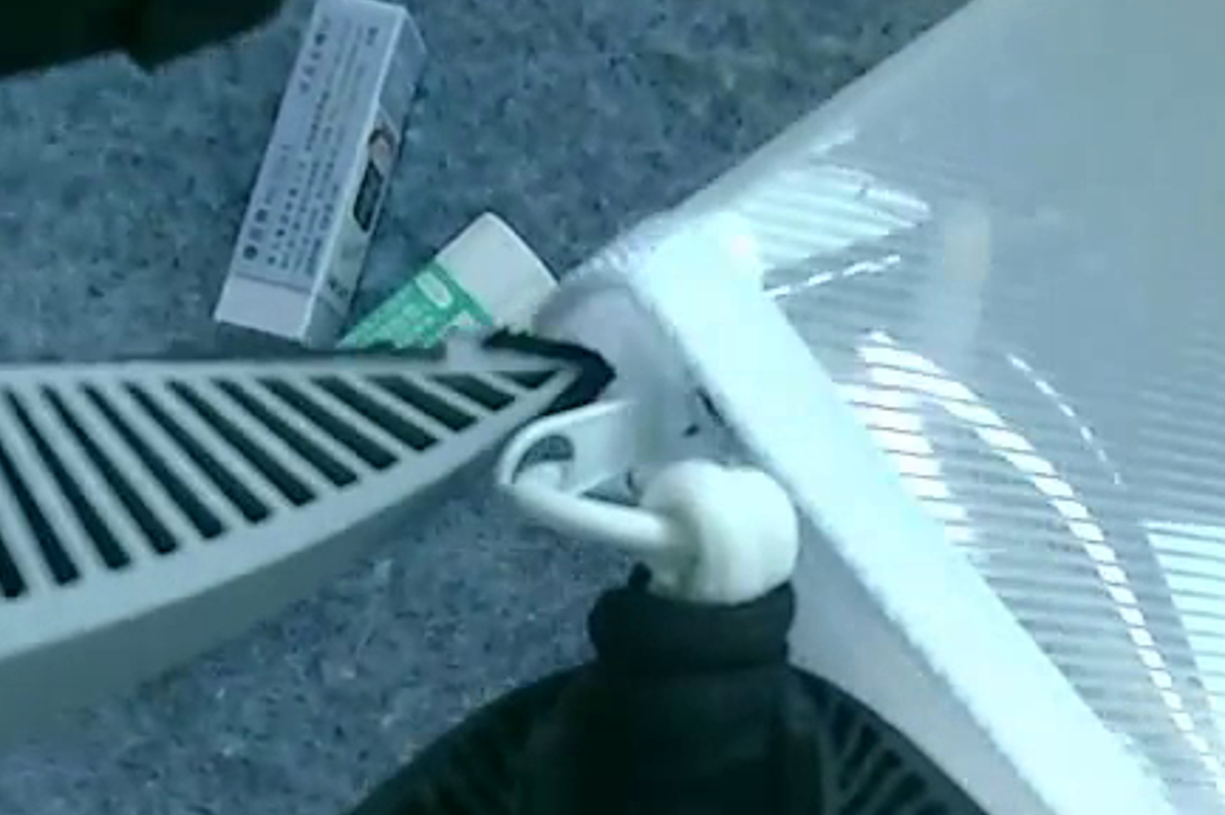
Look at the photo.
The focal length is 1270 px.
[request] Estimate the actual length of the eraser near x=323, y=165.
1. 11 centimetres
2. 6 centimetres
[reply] 2
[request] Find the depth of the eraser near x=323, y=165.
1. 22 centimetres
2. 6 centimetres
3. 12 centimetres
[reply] 1
